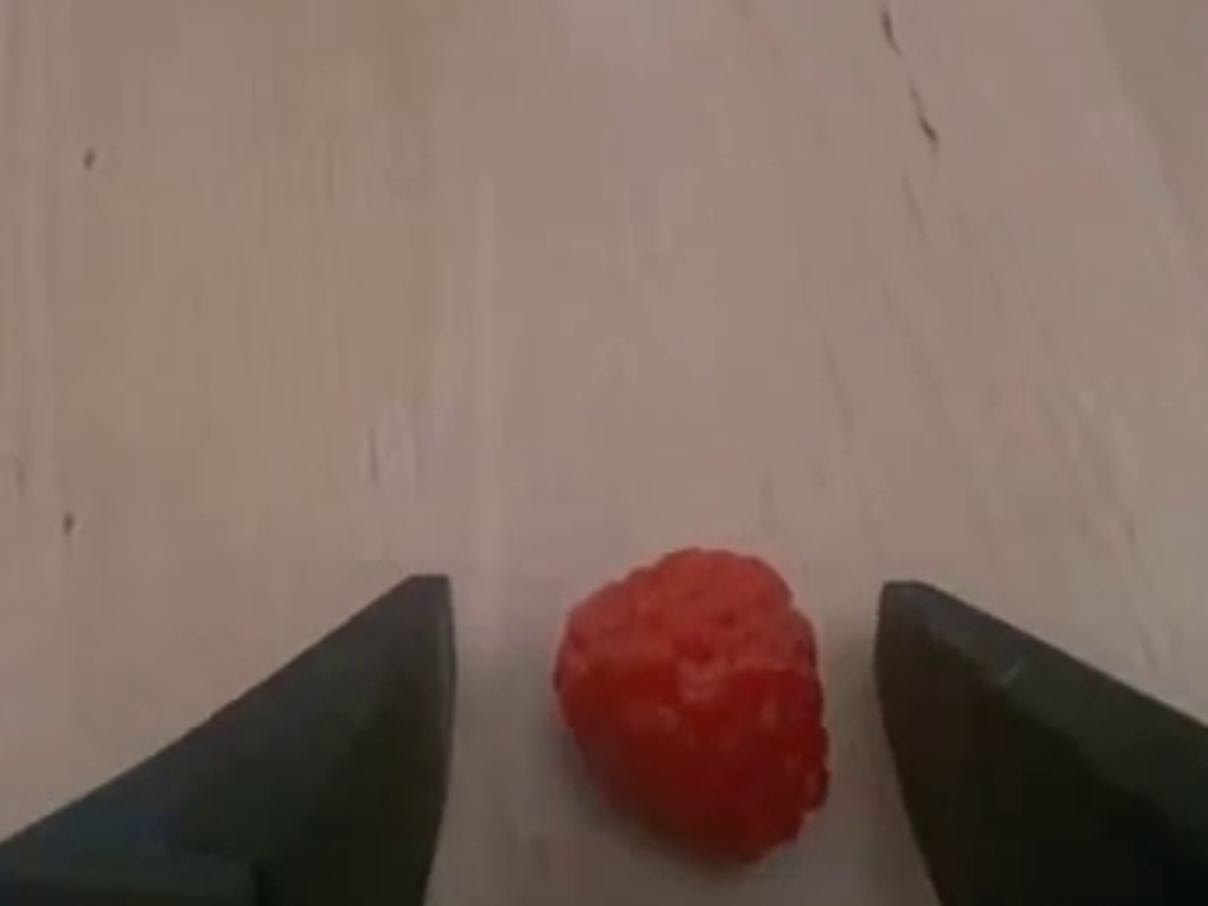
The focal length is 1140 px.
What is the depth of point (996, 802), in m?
0.083
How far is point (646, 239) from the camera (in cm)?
13.7
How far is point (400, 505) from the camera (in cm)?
12.3
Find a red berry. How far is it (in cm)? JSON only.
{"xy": [695, 697], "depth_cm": 9.5}
